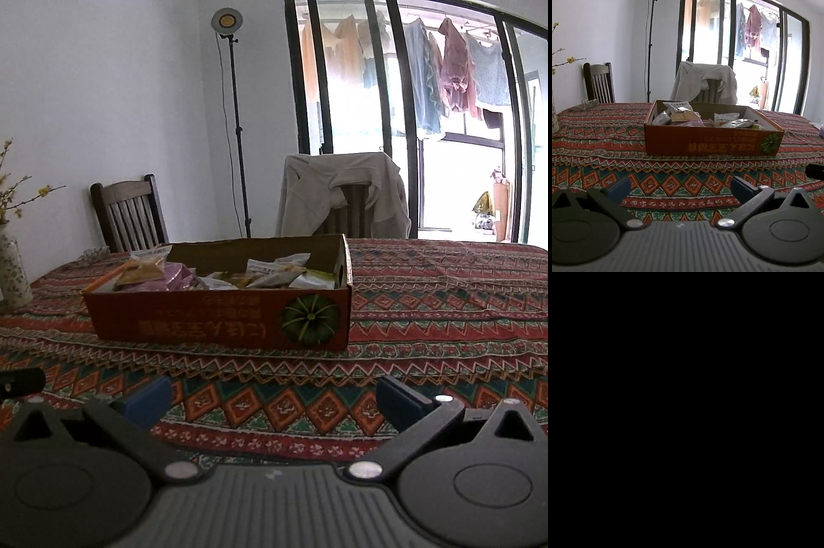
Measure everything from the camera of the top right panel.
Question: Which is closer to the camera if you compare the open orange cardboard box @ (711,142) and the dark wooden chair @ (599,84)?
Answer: the open orange cardboard box

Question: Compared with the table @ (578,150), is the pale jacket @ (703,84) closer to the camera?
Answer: no

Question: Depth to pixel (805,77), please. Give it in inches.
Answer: about 83.7 inches

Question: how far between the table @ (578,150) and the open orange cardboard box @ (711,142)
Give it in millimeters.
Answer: about 313 millimeters

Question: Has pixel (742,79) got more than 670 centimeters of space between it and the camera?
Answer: no

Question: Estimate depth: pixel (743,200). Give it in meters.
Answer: about 0.107 meters

